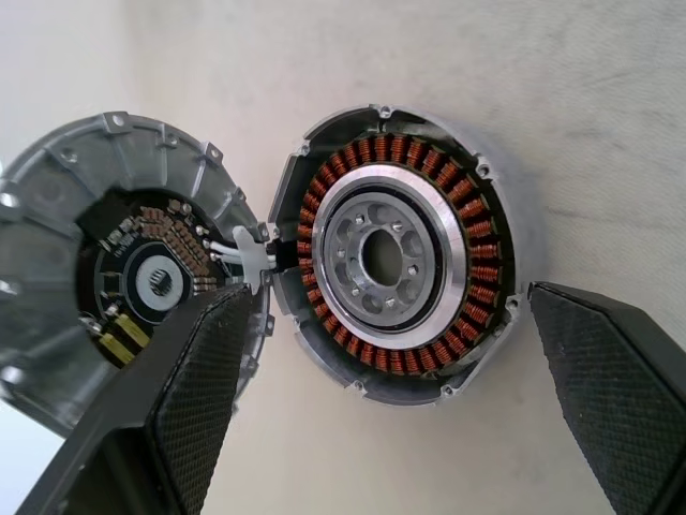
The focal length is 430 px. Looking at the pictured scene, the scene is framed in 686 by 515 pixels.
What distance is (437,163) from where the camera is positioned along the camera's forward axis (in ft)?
0.378

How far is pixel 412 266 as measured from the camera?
12.3 centimetres

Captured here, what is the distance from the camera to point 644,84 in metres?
0.094

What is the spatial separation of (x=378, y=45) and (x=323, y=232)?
0.064 meters

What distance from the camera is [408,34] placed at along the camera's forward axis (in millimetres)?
130

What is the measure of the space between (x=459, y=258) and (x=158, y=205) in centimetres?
8.6

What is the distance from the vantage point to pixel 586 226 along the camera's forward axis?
11.0 cm

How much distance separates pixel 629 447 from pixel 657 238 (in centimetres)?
5.9

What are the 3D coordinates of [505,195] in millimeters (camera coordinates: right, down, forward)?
(41, -15, 101)

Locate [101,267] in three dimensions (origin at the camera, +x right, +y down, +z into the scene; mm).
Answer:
(-57, 3, 103)

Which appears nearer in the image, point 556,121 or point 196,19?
point 556,121

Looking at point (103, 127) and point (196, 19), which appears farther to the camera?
point (196, 19)

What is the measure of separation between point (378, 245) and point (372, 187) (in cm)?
2.0

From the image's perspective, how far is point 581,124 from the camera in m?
0.104

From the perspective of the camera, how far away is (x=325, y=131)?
133 mm

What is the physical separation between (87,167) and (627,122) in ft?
0.428

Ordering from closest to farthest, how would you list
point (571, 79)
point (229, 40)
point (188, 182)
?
point (571, 79) → point (188, 182) → point (229, 40)

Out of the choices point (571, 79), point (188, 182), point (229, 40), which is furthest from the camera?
point (229, 40)

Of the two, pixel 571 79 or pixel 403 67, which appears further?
pixel 403 67

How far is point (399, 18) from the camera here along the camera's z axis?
0.131 m

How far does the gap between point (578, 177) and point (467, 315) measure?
1.85 inches

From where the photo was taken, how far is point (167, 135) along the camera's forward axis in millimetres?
123

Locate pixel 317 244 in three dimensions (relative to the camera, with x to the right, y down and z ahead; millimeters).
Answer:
(-7, -5, 146)
